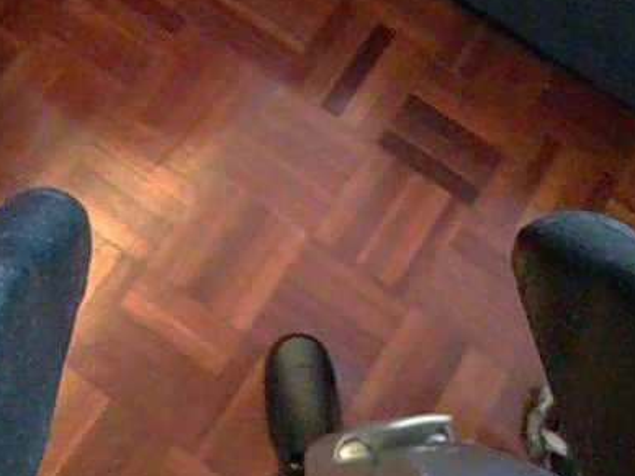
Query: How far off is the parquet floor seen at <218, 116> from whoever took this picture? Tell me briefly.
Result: Looks like 70 cm.
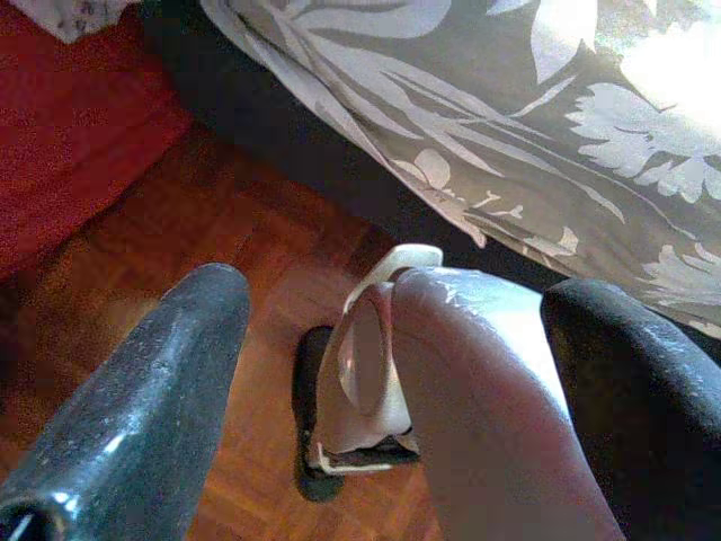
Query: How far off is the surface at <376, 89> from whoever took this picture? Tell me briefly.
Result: Looks like 29 cm.
